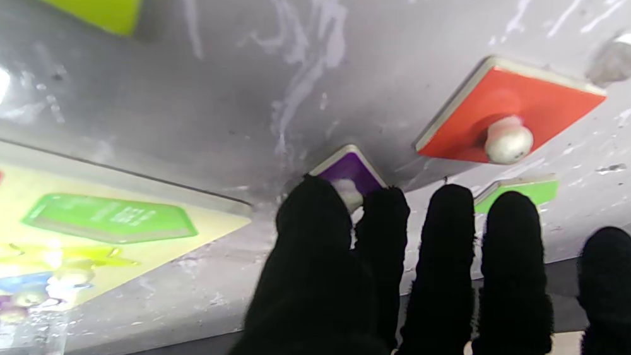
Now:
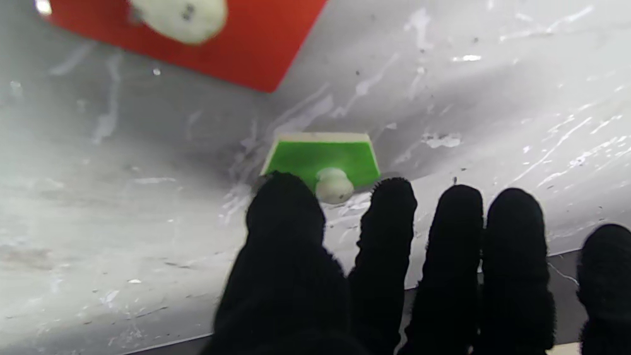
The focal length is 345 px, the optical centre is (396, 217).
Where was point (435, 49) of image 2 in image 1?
[625, 124]
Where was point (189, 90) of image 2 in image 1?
[453, 169]
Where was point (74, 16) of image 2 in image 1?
[422, 151]
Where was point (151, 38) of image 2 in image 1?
[454, 153]
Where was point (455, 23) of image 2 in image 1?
out of view
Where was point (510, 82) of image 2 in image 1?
out of view
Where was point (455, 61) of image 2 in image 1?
out of view
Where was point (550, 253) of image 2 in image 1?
out of view
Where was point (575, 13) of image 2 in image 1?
out of view
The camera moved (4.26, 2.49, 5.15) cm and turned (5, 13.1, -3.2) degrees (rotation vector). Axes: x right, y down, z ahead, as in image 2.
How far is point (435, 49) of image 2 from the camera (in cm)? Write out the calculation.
Same point in image 1: (625, 124)
Lens distortion: small
Corrected for the turn = (625, 124) rotated by (-5, -13.1, 3.2) degrees = (525, 173)
Parallax in y = 173 - 49 = 124 px
Pixels from centre = 173 - 217 = -44 px
Depth = (focal length · move down - pixels from centre · move ahead) / parallax = (345 · 2.49 - (-44) · 5.15) / 124 = (859.05 - (-226.6)) / 124 = 1085.65 / 124 = 8.8 cm
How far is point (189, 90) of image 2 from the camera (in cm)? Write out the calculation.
Same point in image 1: (453, 169)
Lens distortion: small
Corrected for the turn = (453, 169) rotated by (-5, -13.1, 3.2) degrees = (375, 201)
Parallax in x = 375 - 189 = 186 px
Pixels from centre = 375 - 396 = -21 px
Depth = (focal length · move right - pixels from centre · move ahead) / parallax = (345 · 4.26 - (-21) · 5.15) / 186 = (1469.7 - (-108.15)) / 186 = 1577.85 / 186 = 8.5 cm
